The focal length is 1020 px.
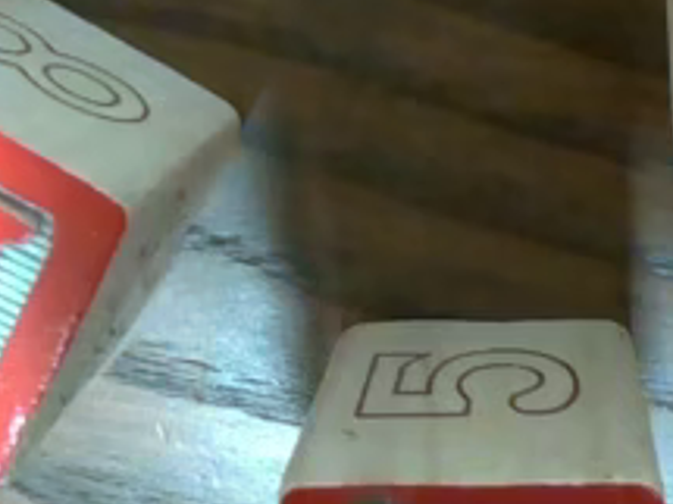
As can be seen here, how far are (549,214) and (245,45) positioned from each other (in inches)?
1.32

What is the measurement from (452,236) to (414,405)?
0.020 m

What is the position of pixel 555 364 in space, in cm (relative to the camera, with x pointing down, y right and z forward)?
(1.1, 2.1, 9.4)

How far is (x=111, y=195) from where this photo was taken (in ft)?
0.244

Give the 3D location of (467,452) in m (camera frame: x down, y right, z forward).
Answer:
(0.016, 0.011, 0.082)

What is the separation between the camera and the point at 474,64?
0.315ft

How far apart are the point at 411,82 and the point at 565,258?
0.023 m

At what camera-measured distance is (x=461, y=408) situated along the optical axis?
88 mm

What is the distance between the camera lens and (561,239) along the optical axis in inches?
3.95

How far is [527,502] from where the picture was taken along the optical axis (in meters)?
0.077

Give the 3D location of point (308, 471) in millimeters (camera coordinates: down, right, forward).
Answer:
(17, -2, 82)

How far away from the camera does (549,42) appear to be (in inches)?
3.70

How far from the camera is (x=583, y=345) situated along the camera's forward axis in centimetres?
9.6

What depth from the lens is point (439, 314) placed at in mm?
106

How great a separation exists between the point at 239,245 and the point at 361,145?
0.017m

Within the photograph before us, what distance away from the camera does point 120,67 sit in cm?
9.5

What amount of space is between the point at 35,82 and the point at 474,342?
1.80 inches
